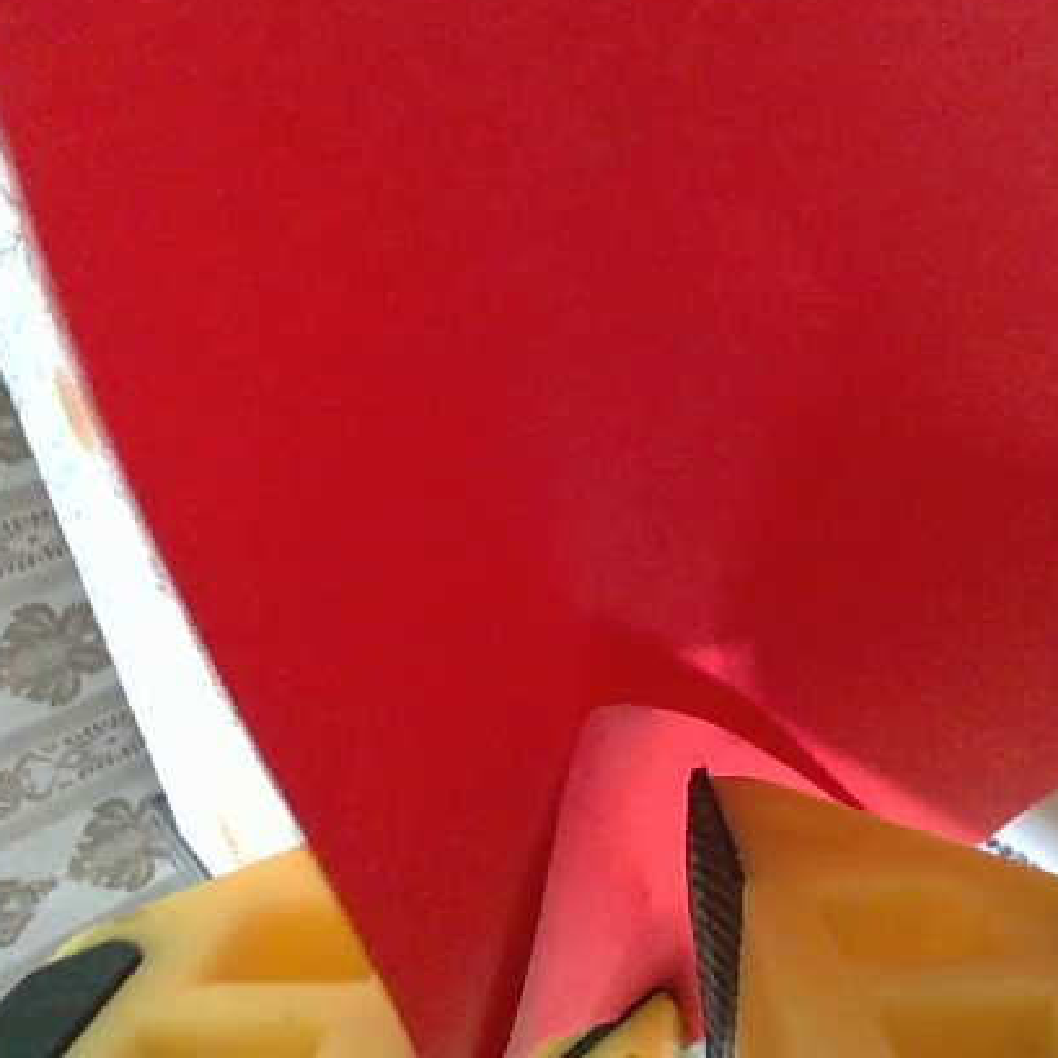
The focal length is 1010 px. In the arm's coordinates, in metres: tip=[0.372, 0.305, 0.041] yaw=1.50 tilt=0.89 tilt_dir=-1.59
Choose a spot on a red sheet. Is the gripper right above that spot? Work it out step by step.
Red sheet: at (668, 205)
Going straight down, the gripper lands at: (610, 821)
Error right in the picture ≈ -0.006 m (measured parallel to the ground, though from here the point appears right of the landing spot)
Error up in the picture ≈ 0.055 m
Picture right, in the arm's axes = (cos(yaw), sin(yaw)) = (cos(1.50), sin(1.50)) = (0.071, 0.997)
Picture up, in the arm's axes = (-sin(yaw), cos(yaw)) = (-0.997, 0.071)
Move = error right × picture right + error up × picture up = -0.006 × (0.071, 0.997) + 0.055 × (-0.997, 0.071) = (-0.055, -0.002) m
Target = tip + move = (0.372, 0.305) + (-0.055, -0.002) = (0.317, 0.303) m
Length of the move = √((-0.055)² + (-0.002)²) = 0.055 m
Lined up (within 0.02 m)? 0.055 ≥ 0.02, so no
